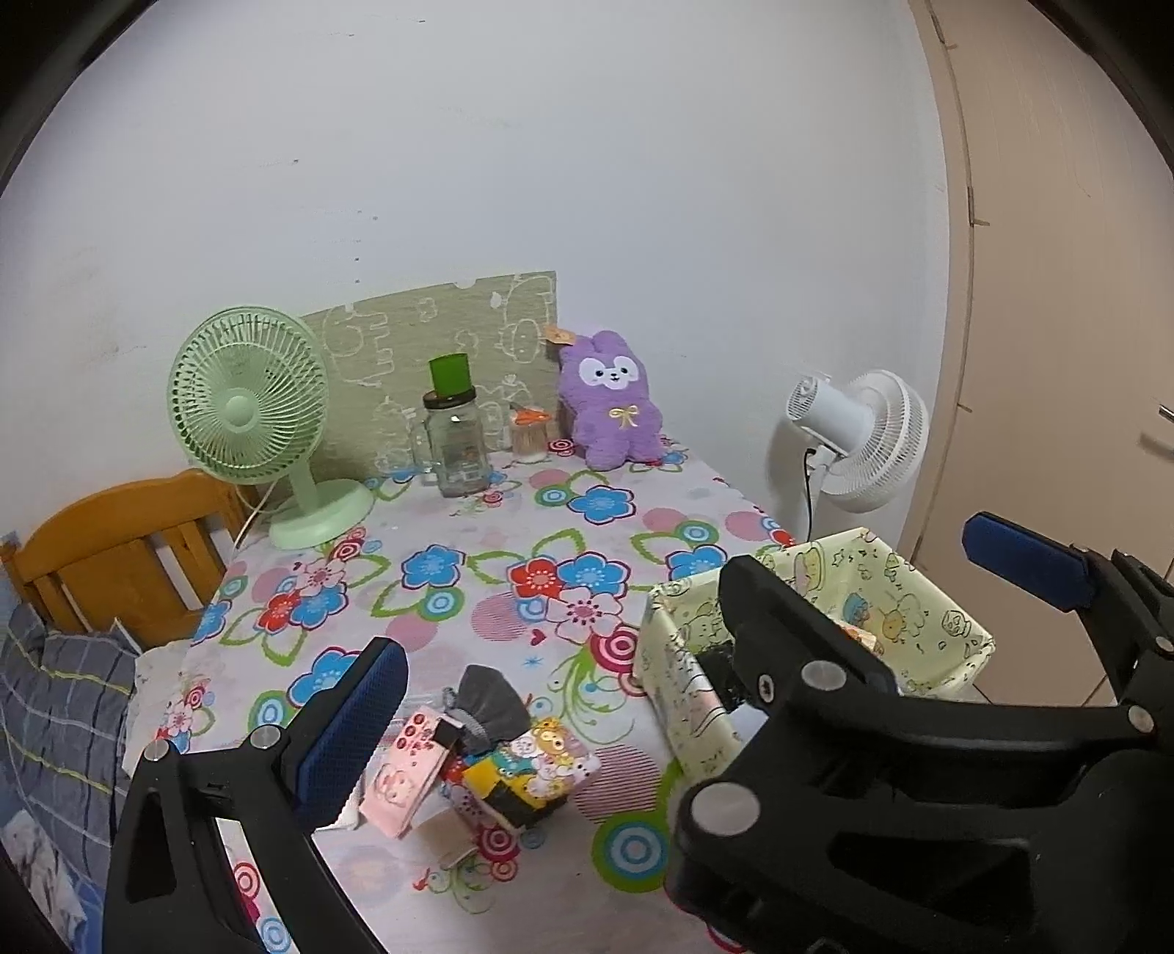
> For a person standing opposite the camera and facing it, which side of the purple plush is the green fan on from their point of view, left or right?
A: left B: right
B: right
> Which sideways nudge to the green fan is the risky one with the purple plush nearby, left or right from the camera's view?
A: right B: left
A: right
